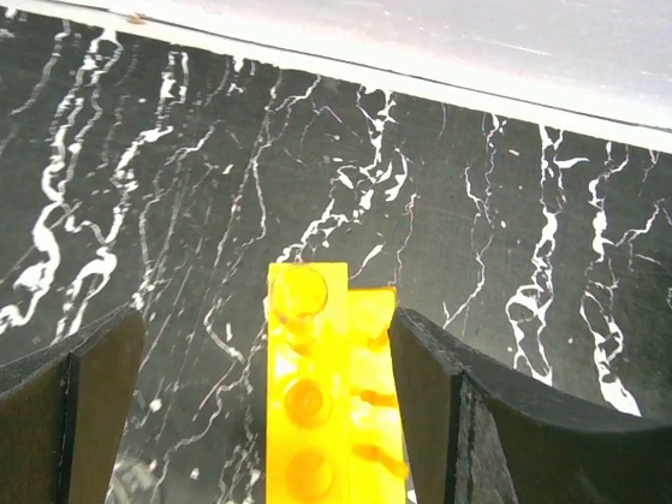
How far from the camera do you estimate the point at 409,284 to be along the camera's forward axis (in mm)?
349

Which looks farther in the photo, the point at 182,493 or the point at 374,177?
the point at 374,177

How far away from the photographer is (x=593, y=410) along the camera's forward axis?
0.251 ft

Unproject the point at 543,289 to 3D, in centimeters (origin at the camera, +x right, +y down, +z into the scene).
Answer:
(13.5, 2.5, 35.2)

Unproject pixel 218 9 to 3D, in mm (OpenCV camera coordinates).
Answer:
(-88, -181, 383)

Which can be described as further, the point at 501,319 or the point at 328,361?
the point at 501,319

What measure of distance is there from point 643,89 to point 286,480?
341mm

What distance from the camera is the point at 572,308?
1.148ft

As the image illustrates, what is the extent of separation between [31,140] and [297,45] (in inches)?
8.19

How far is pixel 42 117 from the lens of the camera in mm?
367

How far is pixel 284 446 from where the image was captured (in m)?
0.23

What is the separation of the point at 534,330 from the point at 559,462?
0.30 m

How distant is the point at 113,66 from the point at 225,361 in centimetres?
23.7

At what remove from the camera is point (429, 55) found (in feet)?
1.24

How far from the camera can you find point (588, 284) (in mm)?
354

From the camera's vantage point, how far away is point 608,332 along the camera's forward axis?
0.35 metres

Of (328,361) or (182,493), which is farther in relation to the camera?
(182,493)

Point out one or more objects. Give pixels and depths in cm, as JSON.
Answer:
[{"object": "yellow rack", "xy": [323, 446], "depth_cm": 23.4}]
